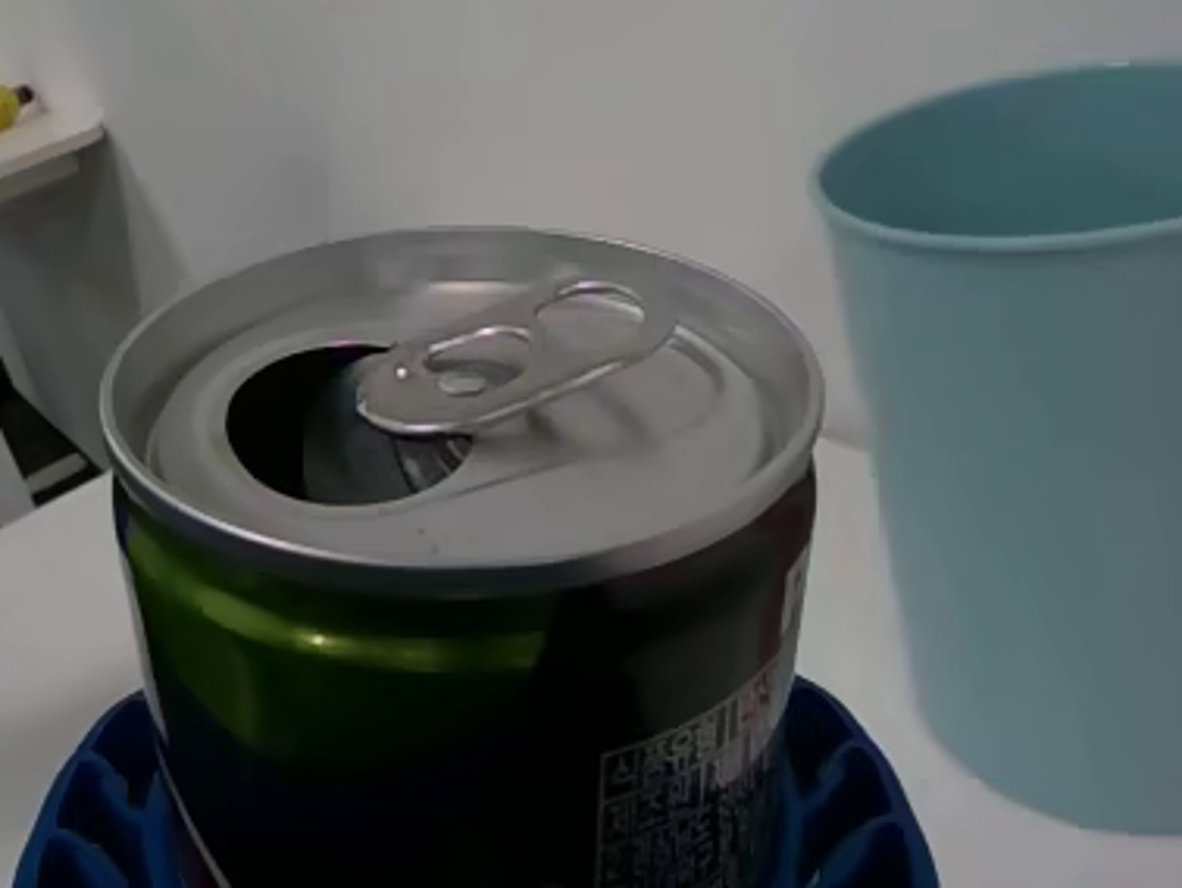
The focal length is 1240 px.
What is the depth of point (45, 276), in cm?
234.2
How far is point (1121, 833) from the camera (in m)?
0.410
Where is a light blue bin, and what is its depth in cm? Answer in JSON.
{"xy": [1039, 329], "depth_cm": 34.1}
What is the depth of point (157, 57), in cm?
134.6
